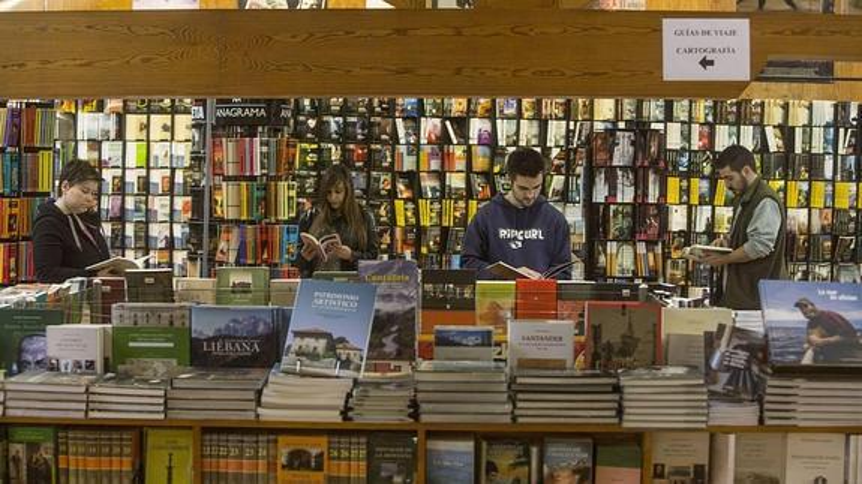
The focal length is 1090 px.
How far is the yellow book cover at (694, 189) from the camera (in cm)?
1018.0
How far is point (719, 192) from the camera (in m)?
10.219
